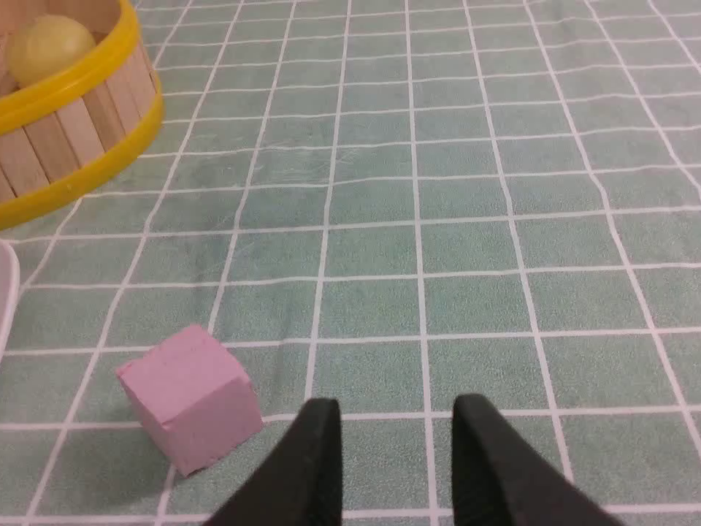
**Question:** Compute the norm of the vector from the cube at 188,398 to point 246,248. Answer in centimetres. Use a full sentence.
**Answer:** The cube at 188,398 and point 246,248 sit about 12.7 cm from each other.

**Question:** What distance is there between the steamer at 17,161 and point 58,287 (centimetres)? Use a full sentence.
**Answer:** Measured in 3D, the distance from the steamer at 17,161 to point 58,287 is 7.9 cm.

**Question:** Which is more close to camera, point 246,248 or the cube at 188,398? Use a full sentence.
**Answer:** Between point 246,248 and the cube at 188,398, the one that comes first in depth is the cube at 188,398.

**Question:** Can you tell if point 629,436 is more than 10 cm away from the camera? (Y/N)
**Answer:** Y

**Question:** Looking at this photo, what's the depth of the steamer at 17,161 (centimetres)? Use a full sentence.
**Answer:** Seen from the camera, the steamer at 17,161 lies at a depth of 36.2 cm.

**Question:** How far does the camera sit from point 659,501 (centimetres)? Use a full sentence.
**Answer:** The distance from the camera to point 659,501 is 22.2 cm.

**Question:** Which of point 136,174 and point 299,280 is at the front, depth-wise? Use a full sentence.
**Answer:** Measured from the camera, the closer of point 136,174 and point 299,280 is point 299,280.

